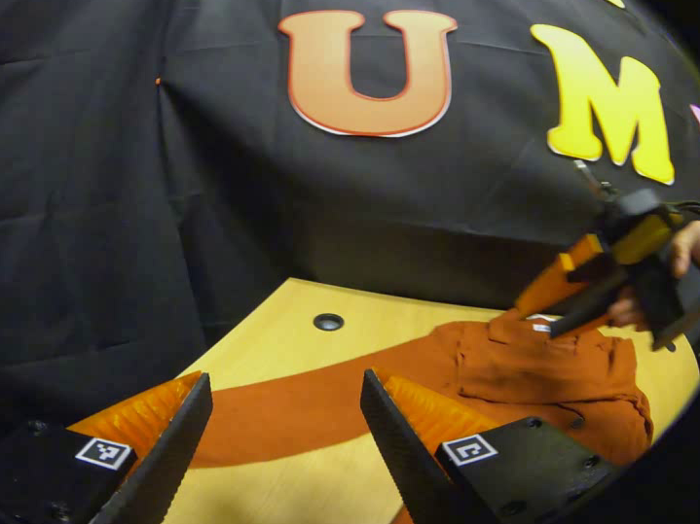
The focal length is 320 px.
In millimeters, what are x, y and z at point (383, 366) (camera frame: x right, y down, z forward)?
(52, 170, 423)

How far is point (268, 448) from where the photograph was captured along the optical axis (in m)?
0.27

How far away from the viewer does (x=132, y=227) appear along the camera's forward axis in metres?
0.50

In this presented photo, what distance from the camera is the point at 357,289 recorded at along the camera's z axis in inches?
27.05

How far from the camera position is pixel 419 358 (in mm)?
448

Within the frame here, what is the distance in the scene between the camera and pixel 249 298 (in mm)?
714

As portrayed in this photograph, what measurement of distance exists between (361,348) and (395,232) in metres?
0.24

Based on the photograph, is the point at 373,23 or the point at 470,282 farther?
the point at 470,282

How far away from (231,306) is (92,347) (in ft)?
1.17

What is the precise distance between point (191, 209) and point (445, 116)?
0.54 metres

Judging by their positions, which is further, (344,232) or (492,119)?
(344,232)

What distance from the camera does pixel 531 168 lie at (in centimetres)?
45.0

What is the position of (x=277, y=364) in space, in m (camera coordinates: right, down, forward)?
(-0.096, 0.166, 0.411)

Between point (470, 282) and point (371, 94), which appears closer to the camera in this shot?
point (371, 94)

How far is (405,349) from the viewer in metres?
0.47

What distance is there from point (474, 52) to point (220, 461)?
753 millimetres

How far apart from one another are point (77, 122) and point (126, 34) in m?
0.24

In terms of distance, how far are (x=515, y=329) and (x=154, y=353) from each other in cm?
77.6

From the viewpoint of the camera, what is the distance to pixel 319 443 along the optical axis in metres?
0.28

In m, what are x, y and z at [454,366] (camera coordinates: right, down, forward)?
(0.163, 0.178, 0.430)

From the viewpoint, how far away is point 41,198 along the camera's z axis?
33.8cm
